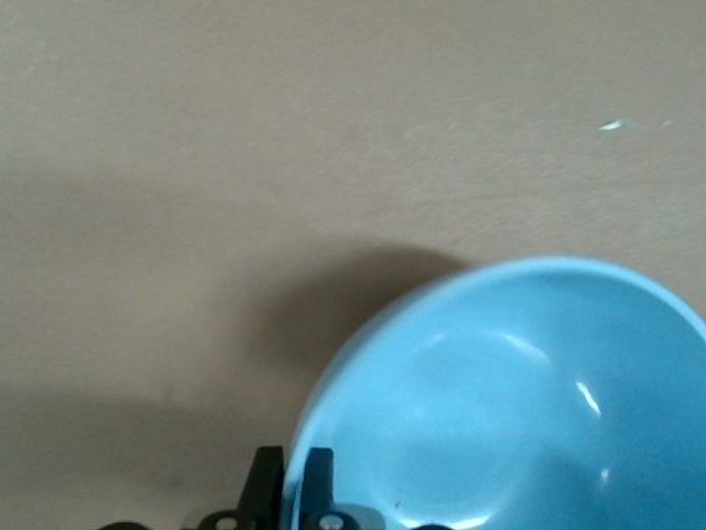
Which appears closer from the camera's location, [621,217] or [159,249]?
[159,249]

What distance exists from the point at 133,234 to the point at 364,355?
77 mm

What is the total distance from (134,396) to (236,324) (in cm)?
3.8

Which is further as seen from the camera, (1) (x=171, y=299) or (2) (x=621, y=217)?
(2) (x=621, y=217)

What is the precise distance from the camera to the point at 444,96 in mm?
180

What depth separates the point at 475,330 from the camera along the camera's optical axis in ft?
0.582

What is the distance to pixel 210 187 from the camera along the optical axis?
0.553 ft

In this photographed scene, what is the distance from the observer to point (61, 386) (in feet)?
0.546

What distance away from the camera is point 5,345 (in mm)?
162

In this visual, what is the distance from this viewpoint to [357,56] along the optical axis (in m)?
0.173

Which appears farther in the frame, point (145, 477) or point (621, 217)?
point (621, 217)

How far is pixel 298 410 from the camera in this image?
0.183 metres

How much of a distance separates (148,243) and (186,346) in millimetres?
33

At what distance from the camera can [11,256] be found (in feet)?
0.523

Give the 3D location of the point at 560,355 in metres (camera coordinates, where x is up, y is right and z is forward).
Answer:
(-0.029, 0.065, 0.180)

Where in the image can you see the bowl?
[547,430]

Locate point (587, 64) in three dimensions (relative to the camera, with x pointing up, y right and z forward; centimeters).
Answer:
(6.4, 7.5, 18.8)

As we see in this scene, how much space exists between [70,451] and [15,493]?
0.070ft
